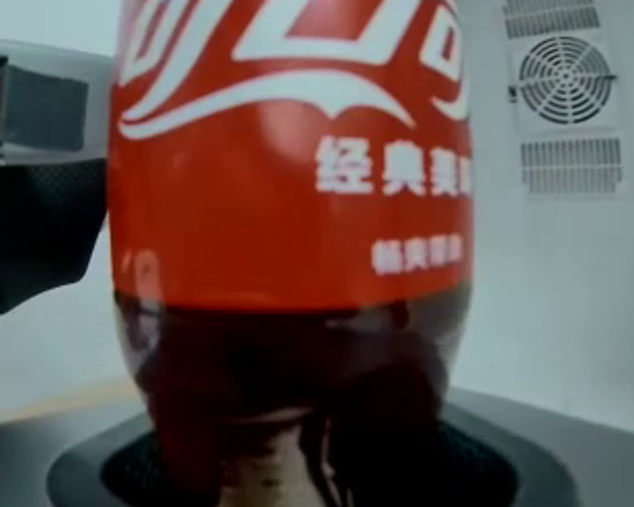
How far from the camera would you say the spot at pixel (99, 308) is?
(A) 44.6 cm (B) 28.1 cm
(A)

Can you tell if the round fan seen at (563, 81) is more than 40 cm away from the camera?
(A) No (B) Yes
(A)

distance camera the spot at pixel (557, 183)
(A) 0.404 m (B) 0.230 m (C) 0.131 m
(B)

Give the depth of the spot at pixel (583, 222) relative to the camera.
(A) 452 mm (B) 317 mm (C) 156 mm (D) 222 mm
(D)

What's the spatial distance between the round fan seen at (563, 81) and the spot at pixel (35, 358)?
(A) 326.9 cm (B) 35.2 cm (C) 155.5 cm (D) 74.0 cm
(D)

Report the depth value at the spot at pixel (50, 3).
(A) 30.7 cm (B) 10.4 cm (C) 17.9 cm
(A)

